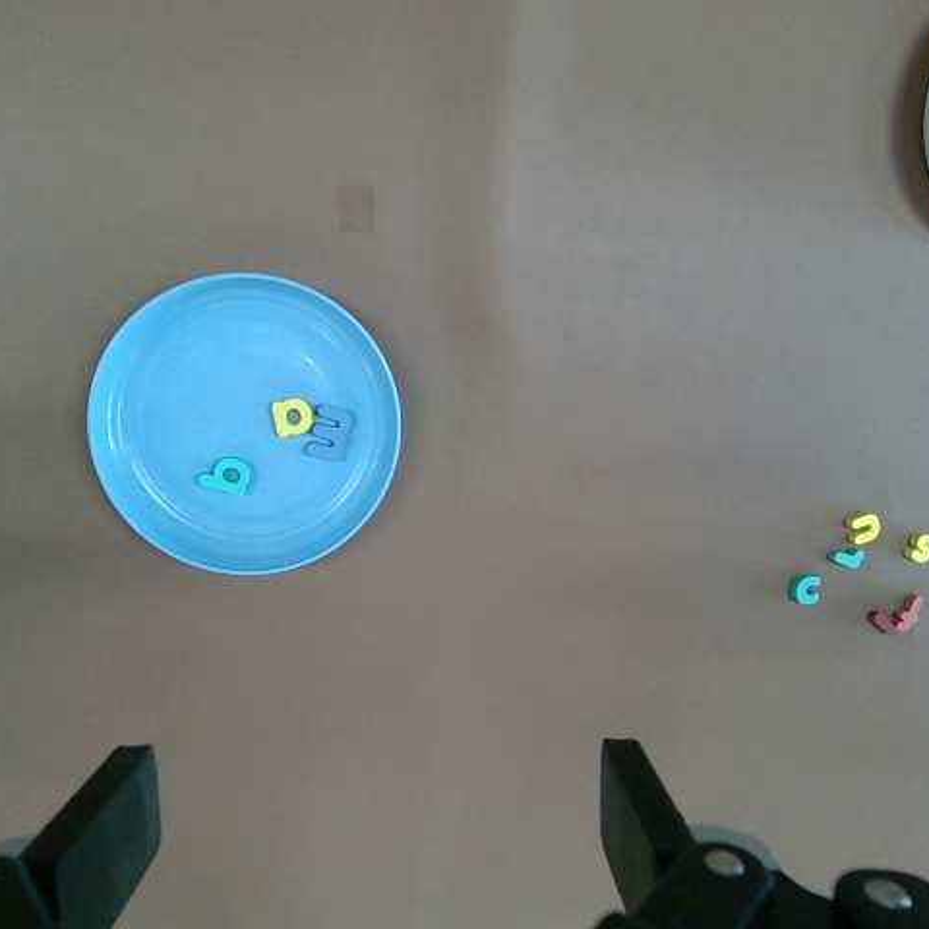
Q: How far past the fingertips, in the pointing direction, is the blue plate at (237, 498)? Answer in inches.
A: 13.9 in
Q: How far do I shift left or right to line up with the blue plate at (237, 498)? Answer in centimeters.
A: Left: 12.3 cm
